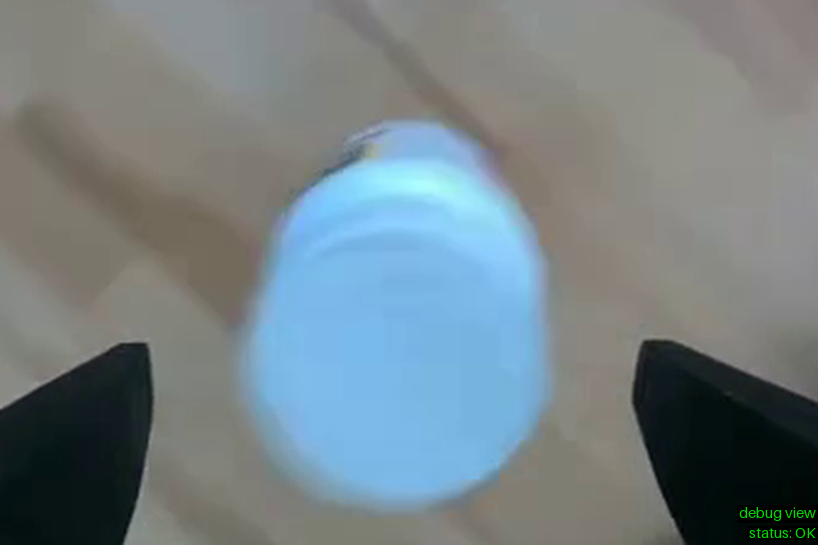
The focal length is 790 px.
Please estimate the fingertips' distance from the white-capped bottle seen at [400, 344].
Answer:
0.5 cm.
